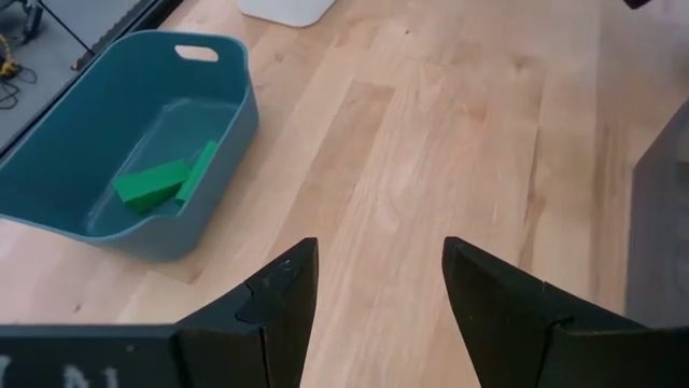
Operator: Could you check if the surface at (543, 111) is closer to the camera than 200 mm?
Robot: No
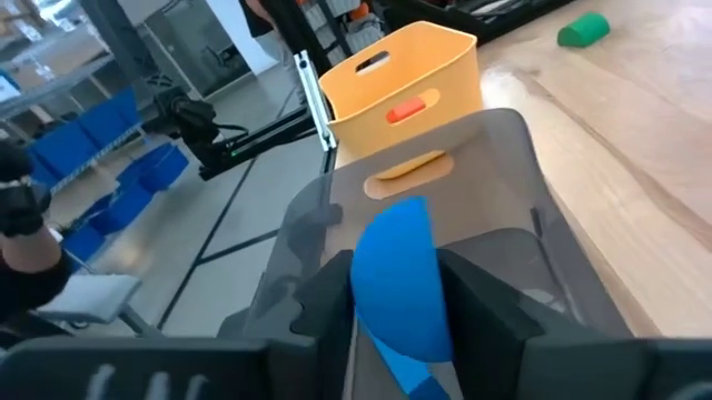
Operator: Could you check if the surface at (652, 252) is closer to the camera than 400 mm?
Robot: Yes
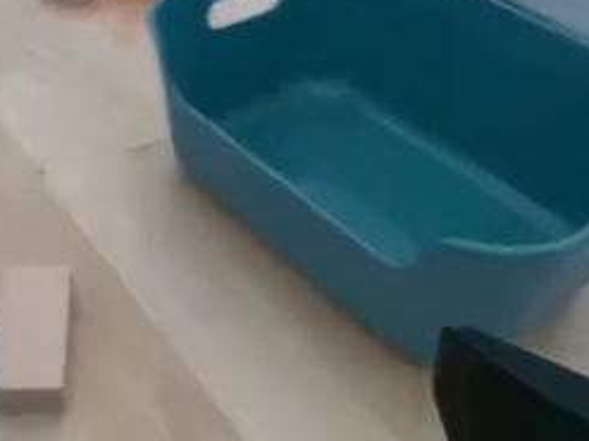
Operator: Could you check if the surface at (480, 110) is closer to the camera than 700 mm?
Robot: Yes
